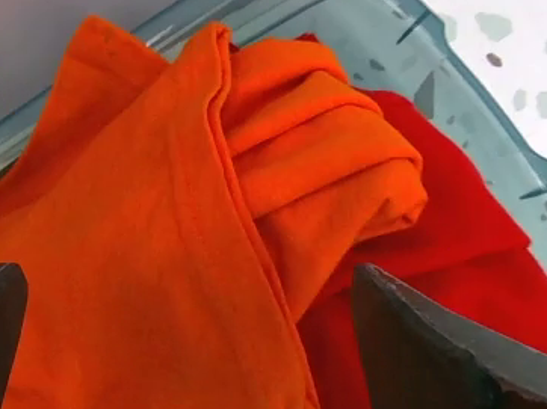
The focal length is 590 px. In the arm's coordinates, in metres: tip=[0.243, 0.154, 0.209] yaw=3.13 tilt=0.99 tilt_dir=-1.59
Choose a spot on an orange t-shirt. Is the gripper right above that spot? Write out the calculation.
Orange t-shirt: pixel (180, 251)
Where the gripper would land: (189, 275)
Offset right in the image ≈ -0.003 m
Offset up in the image ≈ 0.007 m
Image right, in the arm's axes = (cos(yaw), sin(yaw)) = (cos(3.13), sin(3.13)) = (-1.000, 0.012)
Image up, in the arm's axes = (-sin(yaw), cos(yaw)) = (-0.012, -1.000)
Move = offset right · image right + offset up · image up = -0.003 · (-1.000, 0.012) + 0.007 · (-0.012, -1.000) = (0.003, -0.007) m
Target = tip + move = (0.243, 0.154) + (0.003, -0.007) = (0.246, 0.147) m
Length of the move = √(0.003² + (-0.007)²) = 0.008 m
Lined up (within 0.02 m)? 0.008 < 0.02, so yes
